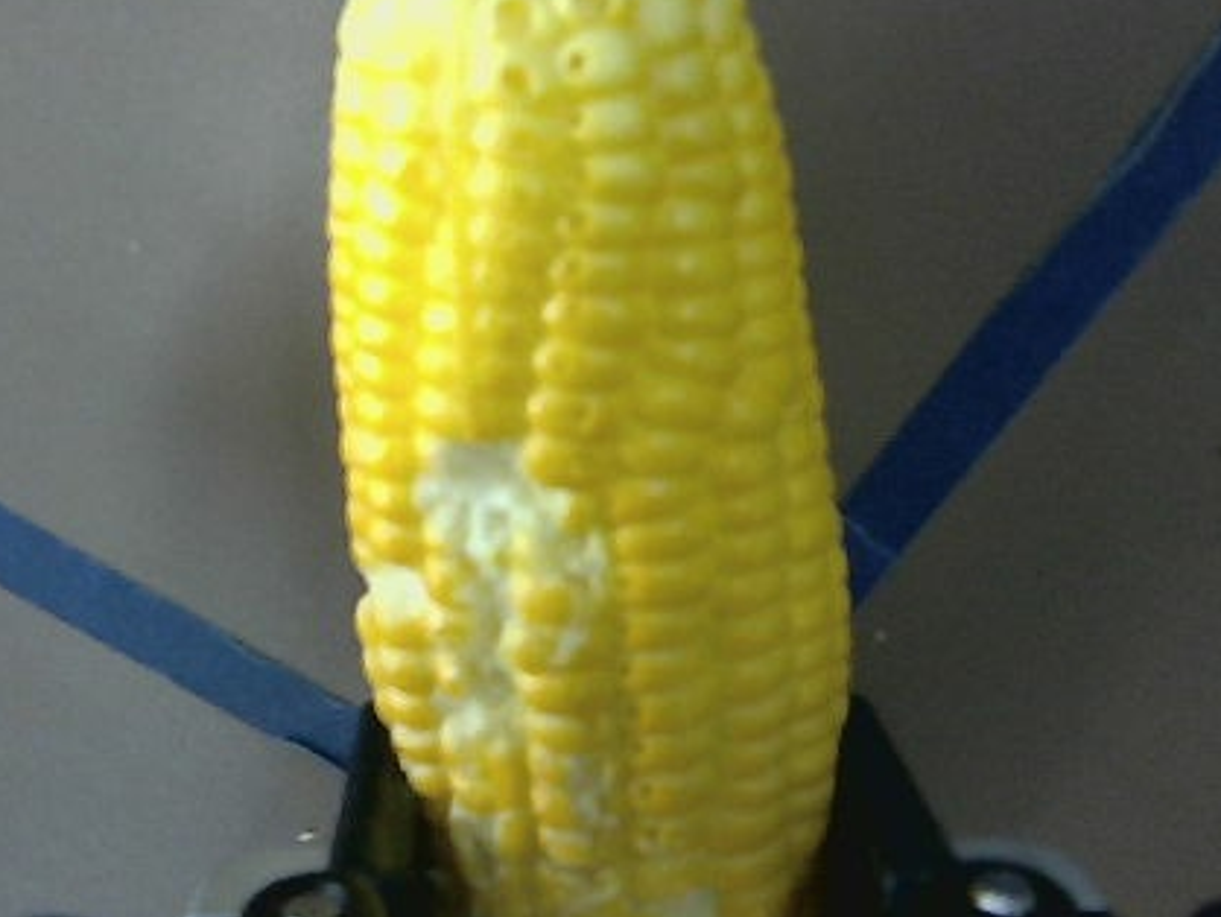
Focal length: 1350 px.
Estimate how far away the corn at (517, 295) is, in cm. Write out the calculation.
True size ≈ 4.0 cm
Opposite edges: (335, 313), (800, 268)
Size in the image = √((800 − 335)² + (313 − 268)²) = 467 px
Depth = focal length × true size ÷ size in the image = 1350 × 4.0 ÷ 467 = 11.6 cm
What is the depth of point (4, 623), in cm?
17.0
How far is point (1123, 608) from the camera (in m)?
0.165
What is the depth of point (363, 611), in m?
0.127
